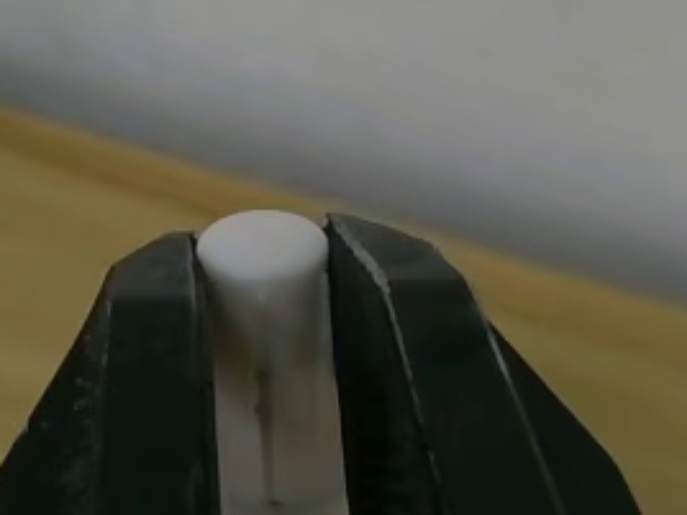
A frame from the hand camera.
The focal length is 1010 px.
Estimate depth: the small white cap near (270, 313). 9.2 cm
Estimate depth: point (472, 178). 25.1 cm
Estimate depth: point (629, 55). 21.8 cm
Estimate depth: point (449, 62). 23.1 cm
